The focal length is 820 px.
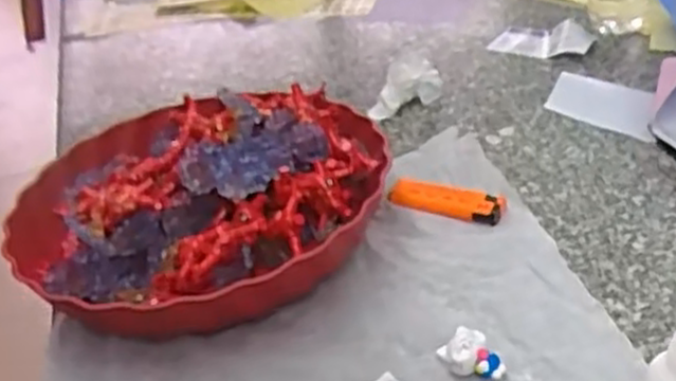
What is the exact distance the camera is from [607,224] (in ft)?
1.760

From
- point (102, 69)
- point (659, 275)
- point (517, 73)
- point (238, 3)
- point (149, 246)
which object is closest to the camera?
point (659, 275)

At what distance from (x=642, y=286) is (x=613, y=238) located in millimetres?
47

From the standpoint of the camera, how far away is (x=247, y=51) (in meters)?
0.830

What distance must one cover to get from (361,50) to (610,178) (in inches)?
13.02

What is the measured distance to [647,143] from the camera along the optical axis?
0.601 m

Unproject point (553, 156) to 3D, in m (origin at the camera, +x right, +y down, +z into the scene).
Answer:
(0.164, -0.026, 0.614)

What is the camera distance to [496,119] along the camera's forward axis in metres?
0.673

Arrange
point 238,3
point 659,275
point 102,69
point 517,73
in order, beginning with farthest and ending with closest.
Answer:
point 238,3
point 102,69
point 517,73
point 659,275

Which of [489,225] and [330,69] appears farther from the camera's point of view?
[330,69]

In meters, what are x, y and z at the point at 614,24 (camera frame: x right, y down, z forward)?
(0.269, -0.161, 0.769)

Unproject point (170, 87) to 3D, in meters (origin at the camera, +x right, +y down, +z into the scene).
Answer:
(-0.157, -0.099, 0.803)

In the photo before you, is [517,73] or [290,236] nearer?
[290,236]

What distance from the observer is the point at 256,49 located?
32.93 inches

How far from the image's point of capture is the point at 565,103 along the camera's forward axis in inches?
25.90

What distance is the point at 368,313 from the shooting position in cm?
50.5

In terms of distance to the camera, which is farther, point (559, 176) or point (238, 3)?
point (238, 3)

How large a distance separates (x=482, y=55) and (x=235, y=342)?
390 mm

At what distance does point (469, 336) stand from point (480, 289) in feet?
0.180

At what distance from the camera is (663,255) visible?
1.649ft

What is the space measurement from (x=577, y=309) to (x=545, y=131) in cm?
20.4

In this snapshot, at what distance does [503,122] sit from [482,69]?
0.320 ft

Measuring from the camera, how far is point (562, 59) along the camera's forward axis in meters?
0.731
